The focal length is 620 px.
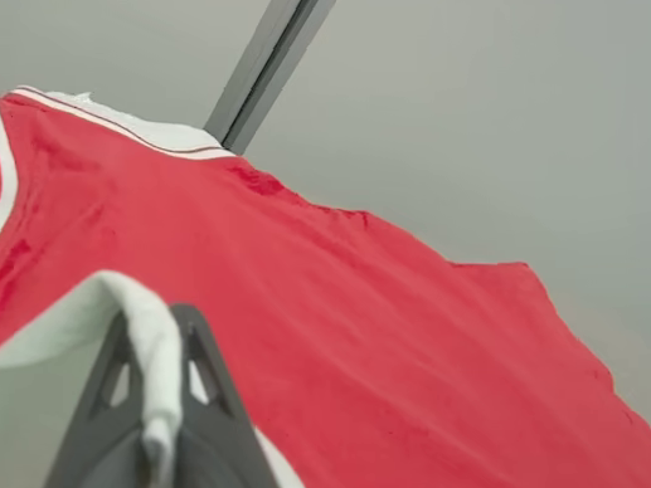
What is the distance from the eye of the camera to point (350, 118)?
0.79 m

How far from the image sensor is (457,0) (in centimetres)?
74.1

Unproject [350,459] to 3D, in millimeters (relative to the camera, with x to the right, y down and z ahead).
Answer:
(10, 86, 250)

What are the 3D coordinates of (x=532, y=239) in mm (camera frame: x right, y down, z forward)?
(285, -4, 973)

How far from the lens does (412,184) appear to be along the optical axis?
0.87m

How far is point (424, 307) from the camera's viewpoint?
38.7 centimetres

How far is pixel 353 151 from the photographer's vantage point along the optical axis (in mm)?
817

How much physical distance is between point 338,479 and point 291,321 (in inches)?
3.13

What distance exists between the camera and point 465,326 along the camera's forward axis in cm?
39.5

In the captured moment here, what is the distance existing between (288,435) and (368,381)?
0.193 feet

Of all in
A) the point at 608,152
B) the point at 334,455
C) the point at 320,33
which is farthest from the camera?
the point at 608,152

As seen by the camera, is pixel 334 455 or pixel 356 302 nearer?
pixel 334 455

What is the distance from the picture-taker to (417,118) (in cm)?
81.4

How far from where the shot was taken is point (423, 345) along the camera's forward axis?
0.35 metres

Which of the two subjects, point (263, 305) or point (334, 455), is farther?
point (263, 305)

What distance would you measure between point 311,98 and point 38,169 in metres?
0.52

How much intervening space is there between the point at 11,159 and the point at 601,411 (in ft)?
1.20

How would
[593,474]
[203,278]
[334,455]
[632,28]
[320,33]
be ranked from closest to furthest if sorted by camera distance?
[334,455]
[203,278]
[593,474]
[320,33]
[632,28]

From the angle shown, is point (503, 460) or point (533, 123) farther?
point (533, 123)

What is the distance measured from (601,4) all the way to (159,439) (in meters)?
0.83

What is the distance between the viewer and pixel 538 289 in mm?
510

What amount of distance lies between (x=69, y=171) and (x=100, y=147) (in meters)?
0.04

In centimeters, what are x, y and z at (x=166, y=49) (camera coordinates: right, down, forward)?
(-17.2, -21.5, 67.6)
